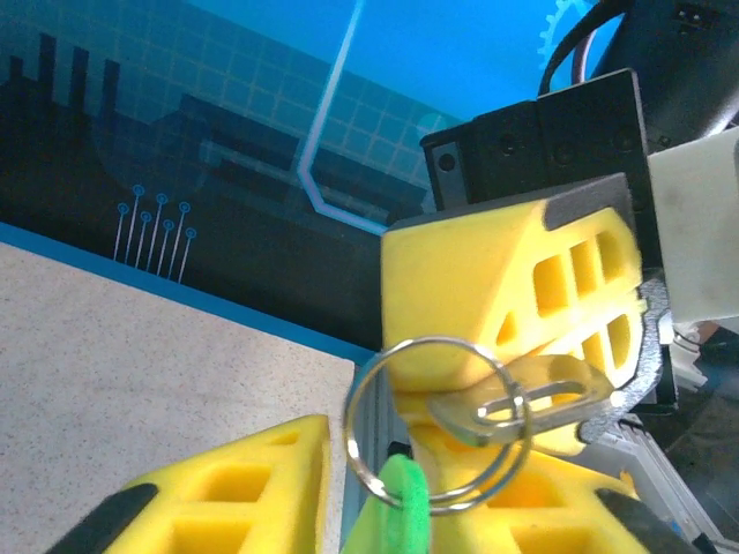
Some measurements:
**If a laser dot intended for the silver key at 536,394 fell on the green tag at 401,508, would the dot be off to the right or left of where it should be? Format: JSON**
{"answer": "left"}

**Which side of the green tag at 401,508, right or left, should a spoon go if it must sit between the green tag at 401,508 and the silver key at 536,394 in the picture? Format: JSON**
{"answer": "right"}

